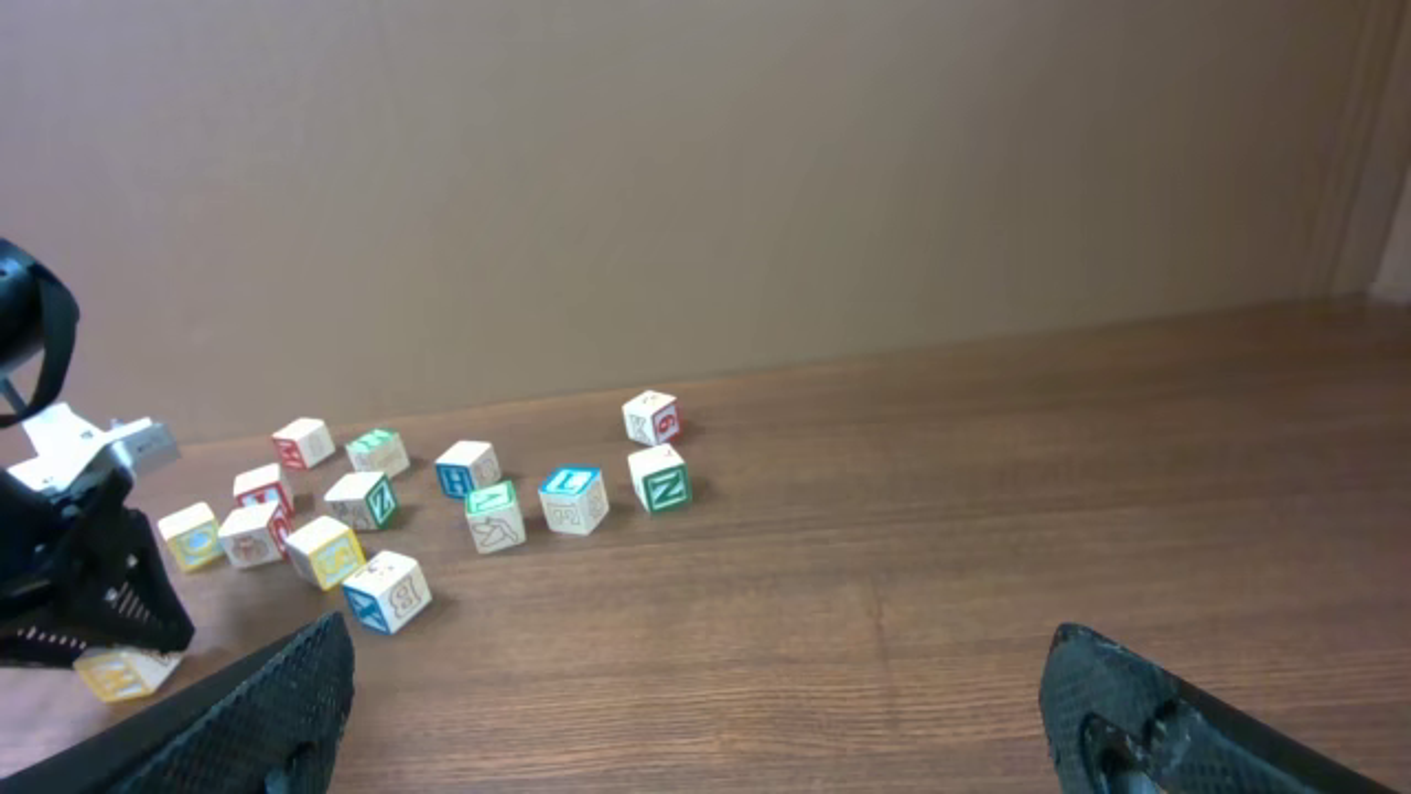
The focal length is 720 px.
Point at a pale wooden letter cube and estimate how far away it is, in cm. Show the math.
Position in the image: (188, 528)
Edges: (181, 512), (206, 563)
Size in the image = sqrt((206 - 181)^2 + (563 - 512)^2) = 57 px
Real size: about 3.9 cm
Depth = focal length * real size / size in the image = 720 * 3.9 / 57 = 49.3 cm
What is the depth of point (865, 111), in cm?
54.5
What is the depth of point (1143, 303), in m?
0.61
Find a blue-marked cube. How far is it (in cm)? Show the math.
Position in the image: (468, 466)
Edges: (440, 480), (495, 452)
Size in the image = sqrt((495 - 440)^2 + (480 - 452)^2) = 62 px
Real size: about 4.2 cm
Depth = focal length * real size / size in the image = 720 * 4.2 / 62 = 48.8 cm
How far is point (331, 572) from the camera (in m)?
0.43
